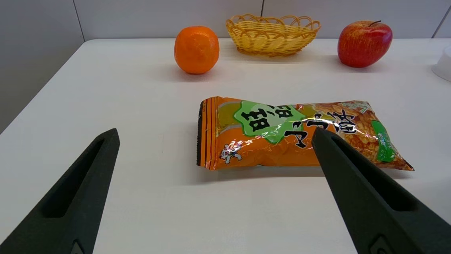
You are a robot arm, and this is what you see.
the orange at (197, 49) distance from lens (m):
0.404
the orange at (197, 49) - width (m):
0.074
